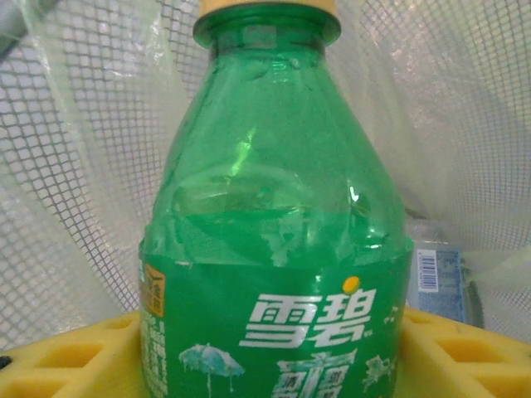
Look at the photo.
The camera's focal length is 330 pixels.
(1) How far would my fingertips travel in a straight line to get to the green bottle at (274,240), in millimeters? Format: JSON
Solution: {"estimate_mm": 46}
